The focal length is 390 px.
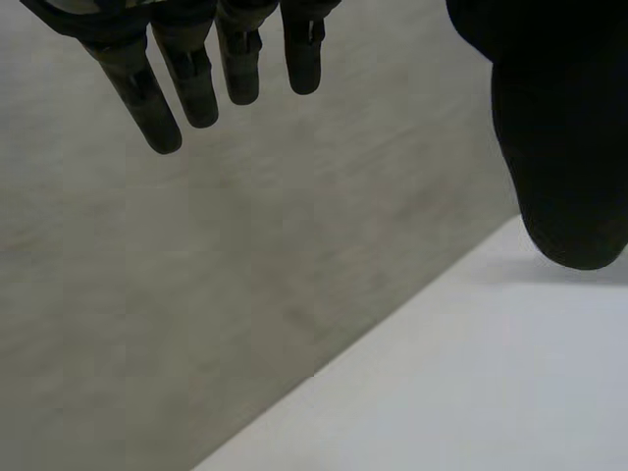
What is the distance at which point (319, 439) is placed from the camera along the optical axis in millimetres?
496

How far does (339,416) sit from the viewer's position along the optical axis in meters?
0.52

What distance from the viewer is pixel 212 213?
0.62 m

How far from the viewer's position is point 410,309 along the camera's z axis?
2.399 feet

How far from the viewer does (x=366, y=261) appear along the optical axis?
743 millimetres

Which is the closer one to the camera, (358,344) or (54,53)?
(54,53)

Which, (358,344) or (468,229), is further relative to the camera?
(468,229)

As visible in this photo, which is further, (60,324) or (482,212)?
(482,212)

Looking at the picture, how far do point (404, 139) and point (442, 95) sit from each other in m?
0.16

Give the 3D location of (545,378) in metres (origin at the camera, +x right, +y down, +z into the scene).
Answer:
(0.243, 0.148, 0.404)

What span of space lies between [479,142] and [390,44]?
0.31 m

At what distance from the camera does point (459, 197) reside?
859 millimetres

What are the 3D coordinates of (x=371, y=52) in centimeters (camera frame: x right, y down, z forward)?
(11.5, -38.1, 78.3)

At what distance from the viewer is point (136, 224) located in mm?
574

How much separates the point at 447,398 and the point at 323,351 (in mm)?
282

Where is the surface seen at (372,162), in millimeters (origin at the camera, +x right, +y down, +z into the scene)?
(114, -152, 764)

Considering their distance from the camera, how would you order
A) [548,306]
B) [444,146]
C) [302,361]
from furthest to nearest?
[444,146], [302,361], [548,306]

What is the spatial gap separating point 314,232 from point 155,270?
0.28 m

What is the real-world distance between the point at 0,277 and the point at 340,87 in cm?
62.6

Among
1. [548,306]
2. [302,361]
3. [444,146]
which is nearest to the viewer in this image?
[548,306]

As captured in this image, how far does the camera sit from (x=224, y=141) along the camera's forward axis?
639 millimetres

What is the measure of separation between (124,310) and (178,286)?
8.2cm

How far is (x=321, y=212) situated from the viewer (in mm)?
708
